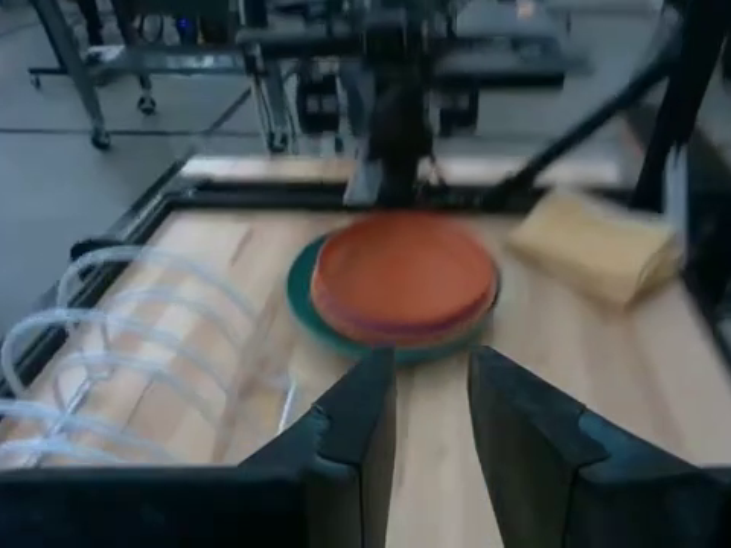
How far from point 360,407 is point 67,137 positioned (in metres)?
3.712

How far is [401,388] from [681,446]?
261mm

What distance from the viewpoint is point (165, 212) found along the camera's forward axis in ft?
2.585

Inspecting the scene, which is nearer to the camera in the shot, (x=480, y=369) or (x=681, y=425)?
(x=480, y=369)

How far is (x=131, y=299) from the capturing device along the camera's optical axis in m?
0.639

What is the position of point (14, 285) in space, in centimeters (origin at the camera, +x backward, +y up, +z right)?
(-205.7, -4.7, -142.6)

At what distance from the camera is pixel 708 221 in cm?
66.7

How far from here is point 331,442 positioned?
6.3 centimetres

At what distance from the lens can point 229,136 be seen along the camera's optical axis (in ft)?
9.883

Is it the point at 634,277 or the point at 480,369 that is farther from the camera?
the point at 634,277

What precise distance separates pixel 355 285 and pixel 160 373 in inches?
9.12

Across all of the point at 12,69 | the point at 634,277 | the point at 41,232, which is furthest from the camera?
the point at 12,69

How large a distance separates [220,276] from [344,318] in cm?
23.3

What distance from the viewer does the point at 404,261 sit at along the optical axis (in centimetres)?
60.9

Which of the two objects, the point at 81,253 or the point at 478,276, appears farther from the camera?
the point at 81,253

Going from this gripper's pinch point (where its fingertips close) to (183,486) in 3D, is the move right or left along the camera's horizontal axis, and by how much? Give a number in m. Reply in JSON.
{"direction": "left", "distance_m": 0.028}

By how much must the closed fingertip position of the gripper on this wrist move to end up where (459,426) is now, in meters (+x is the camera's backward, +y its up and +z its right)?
(-0.353, -0.125, 0.074)

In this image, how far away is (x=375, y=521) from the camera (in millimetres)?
67

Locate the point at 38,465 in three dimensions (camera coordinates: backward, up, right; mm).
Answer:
(-462, -176, -300)

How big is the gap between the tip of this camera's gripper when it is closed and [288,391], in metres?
0.422

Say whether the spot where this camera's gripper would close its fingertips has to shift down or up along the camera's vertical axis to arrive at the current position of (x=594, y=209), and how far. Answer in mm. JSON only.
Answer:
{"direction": "up", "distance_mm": 110}

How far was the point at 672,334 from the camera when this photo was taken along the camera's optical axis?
0.529 meters

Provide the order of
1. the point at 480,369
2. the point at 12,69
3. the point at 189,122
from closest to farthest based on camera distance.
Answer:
1. the point at 480,369
2. the point at 189,122
3. the point at 12,69

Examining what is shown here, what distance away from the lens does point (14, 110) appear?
11.513ft

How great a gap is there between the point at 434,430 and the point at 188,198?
0.553 metres

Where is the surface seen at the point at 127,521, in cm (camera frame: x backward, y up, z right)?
(-3.6, -1.8, -1.7)

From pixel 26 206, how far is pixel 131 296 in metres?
2.390
